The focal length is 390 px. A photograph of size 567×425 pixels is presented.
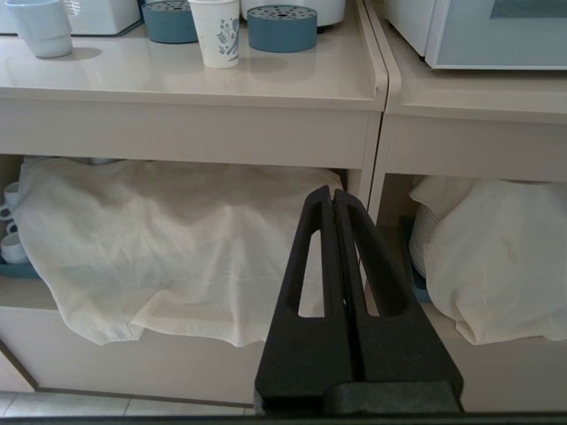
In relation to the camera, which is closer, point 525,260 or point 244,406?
point 525,260

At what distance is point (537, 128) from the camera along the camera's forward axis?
18.44 inches

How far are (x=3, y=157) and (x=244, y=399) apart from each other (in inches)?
32.60

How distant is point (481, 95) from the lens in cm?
49.1

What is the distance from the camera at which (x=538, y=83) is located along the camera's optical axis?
1.717 ft

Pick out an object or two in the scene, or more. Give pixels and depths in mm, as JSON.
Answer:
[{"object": "cup", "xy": [215, 32], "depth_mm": 535}]

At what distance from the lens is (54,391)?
1087mm

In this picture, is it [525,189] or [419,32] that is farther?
[525,189]

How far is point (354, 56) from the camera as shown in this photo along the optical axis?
2.000 feet

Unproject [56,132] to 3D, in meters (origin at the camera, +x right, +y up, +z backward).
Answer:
(-0.318, 0.113, -0.554)

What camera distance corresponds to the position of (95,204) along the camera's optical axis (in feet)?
2.713

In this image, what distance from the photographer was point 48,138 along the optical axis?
562 millimetres

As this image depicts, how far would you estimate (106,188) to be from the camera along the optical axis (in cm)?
84.5

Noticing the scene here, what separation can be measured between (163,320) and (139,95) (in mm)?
486

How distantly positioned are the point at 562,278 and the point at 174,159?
2.416ft

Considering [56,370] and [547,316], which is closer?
[547,316]

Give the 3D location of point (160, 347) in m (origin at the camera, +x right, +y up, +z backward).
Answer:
(-0.280, -0.308, -0.888)

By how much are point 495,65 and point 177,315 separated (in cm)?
72.3
